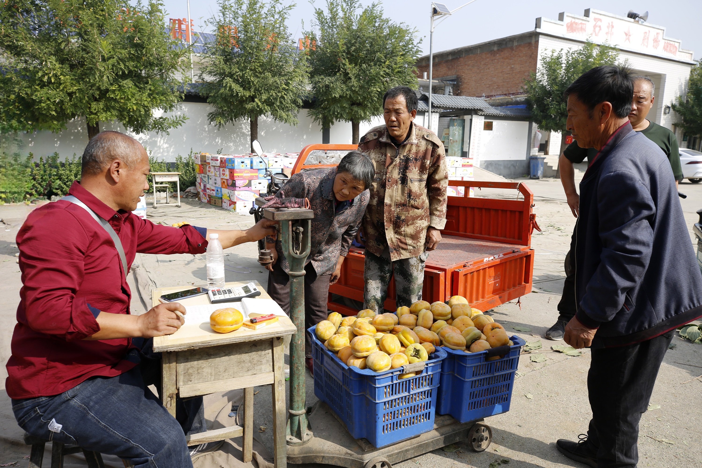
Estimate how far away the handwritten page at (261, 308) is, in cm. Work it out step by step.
Endpoints: (241, 300), (287, 315)
True span ≈ 22.9 cm
Apparent span = √((287 - 241)² + (315 - 300)²) = 48 px
Focal length ≈ 460 px
Depth = focal length × true span / apparent span = 460 × 22.9 / 48 = 219.5 cm
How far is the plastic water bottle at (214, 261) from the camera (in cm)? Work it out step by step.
Endpoints: (213, 233), (216, 288)
True span ≈ 30.9 cm
Apparent span = √((216 - 213)² + (288 - 233)²) = 55 px
Depth = focal length × true span / apparent span = 460 × 30.9 / 55 = 258.4 cm
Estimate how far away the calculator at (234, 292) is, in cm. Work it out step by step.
Endpoints: (209, 298), (258, 289)
True span ≈ 25.2 cm
Apparent span = √((258 - 209)² + (298 - 289)²) = 50 px
Depth = focal length × true span / apparent span = 460 × 25.2 / 50 = 231.8 cm
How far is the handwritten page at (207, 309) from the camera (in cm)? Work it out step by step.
Endpoints: (185, 315), (243, 309)
True span ≈ 27.1 cm
Apparent span = √((243 - 185)² + (315 - 309)²) = 58 px
Depth = focal length × true span / apparent span = 460 × 27.1 / 58 = 214.9 cm
